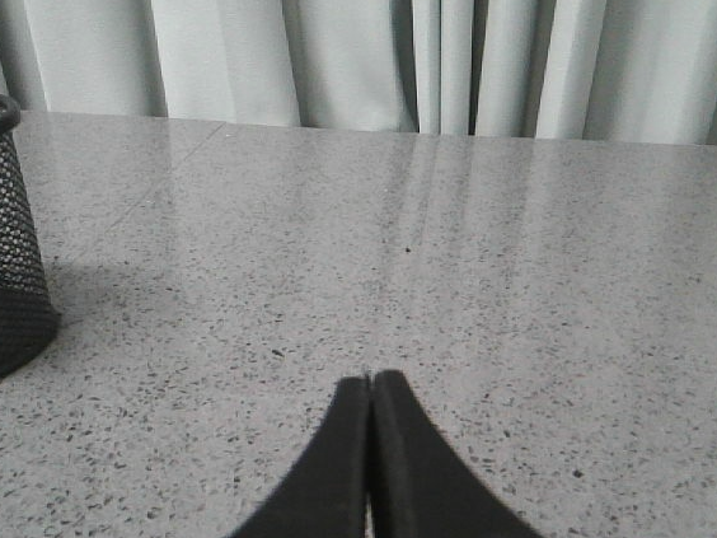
Question: nearer the camera? the spot at pixel column 707, row 241 or the spot at pixel column 98, row 298
Answer: The spot at pixel column 98, row 298

Question: How far back from the spot at pixel column 223, row 499 is the spot at pixel column 642, row 89 along the optical axis?
Answer: 38.2 centimeters

Question: Work out how far the spot at pixel column 159, row 34 is from the camera's viewpoint.
Answer: 58.3 centimeters

Question: Work out which of the spot at pixel column 599, row 110 and the spot at pixel column 244, row 223 is closer to the camera.
Answer: The spot at pixel column 244, row 223

Question: I need the actual distance from the spot at pixel column 159, row 34 to the spot at pixel column 98, row 298, not the on-screen one.
Answer: 36.6 centimeters

